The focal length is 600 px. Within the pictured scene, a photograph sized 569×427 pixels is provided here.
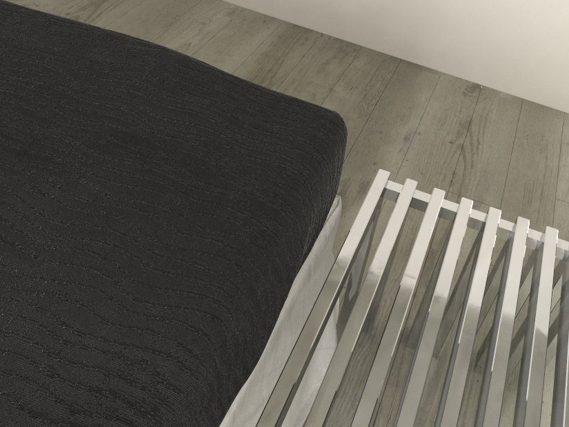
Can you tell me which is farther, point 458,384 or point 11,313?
point 458,384

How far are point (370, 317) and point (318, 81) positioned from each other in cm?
132

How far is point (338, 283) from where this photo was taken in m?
1.18

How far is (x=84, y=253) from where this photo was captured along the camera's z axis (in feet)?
2.92

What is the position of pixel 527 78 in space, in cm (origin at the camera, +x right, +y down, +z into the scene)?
(113, -64, 268)

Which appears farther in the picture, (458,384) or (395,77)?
(395,77)

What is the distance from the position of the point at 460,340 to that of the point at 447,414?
155 millimetres

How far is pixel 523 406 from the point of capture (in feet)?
3.36

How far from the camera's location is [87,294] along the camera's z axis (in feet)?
2.78

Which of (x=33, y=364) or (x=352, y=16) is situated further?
(x=352, y=16)

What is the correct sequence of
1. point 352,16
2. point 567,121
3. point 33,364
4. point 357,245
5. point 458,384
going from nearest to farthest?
point 33,364
point 458,384
point 357,245
point 567,121
point 352,16

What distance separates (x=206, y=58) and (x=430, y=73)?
104 cm

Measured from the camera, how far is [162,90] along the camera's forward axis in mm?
1165

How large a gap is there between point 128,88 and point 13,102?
0.19 meters

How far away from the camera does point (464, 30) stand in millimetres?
2667

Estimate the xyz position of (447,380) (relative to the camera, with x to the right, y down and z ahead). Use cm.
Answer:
(29, 30, 107)

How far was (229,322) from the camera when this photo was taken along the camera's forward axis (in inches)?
33.5

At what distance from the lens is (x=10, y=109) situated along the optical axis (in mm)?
1100

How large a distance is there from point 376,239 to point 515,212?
586 millimetres

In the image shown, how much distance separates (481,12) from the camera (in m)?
2.58

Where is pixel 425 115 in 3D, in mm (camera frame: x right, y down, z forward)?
(613, -429, 2573)

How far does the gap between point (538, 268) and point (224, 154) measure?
73 centimetres

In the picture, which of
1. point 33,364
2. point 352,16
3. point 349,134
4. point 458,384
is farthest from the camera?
point 352,16
